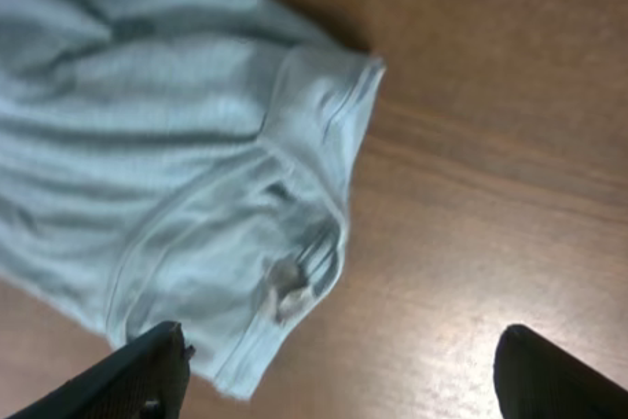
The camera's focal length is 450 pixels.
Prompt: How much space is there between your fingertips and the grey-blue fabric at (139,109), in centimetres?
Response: 17.6 cm

